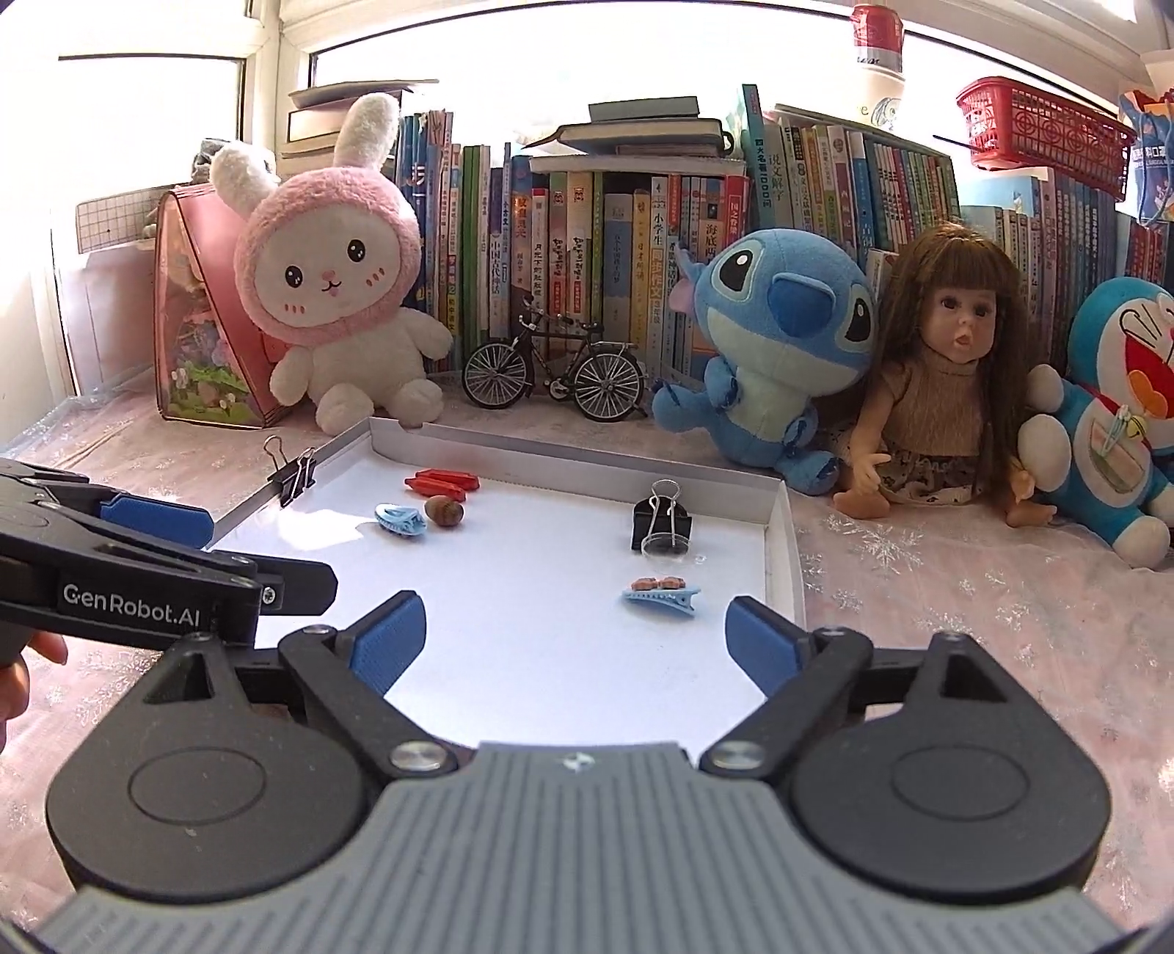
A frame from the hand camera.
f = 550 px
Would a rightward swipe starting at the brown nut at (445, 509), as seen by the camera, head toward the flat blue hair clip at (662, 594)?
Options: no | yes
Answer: yes
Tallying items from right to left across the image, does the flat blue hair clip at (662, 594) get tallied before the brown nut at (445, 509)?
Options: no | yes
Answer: yes
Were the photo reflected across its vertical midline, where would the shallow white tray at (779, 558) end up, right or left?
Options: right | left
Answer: left
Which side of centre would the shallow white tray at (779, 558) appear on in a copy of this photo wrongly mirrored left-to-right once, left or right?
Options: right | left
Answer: left
